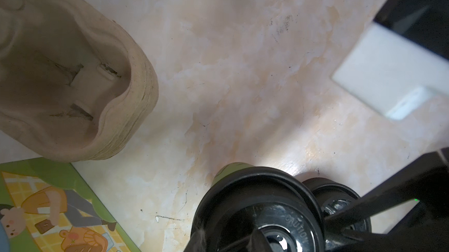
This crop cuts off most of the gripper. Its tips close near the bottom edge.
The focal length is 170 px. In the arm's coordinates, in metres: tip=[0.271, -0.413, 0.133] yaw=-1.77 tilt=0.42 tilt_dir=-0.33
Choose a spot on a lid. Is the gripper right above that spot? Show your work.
Lid: at (297, 226)
Going straight down, the gripper lands at: (224, 243)
Error right in the image: about 0.040 m
Error up in the image: about 0.007 m
Image right, in the arm's axes = (cos(yaw), sin(yaw)) = (cos(-1.77), sin(-1.77)) = (-0.198, -0.980)
Image up, in the arm's axes = (-sin(yaw), cos(yaw)) = (0.980, -0.198)
Move = error right * image right + error up * image up = 0.040 * (-0.198, -0.980) + 0.007 * (0.980, -0.198) = (-0.001, -0.041) m
Target = tip + move = (0.271, -0.413) + (-0.001, -0.041) = (0.270, -0.454) m
Distance to move = sqrt((-0.001)^2 + (-0.041)^2) = 0.041 m
Lined up (within 0.02 m)? 0.041 >= 0.02, so no
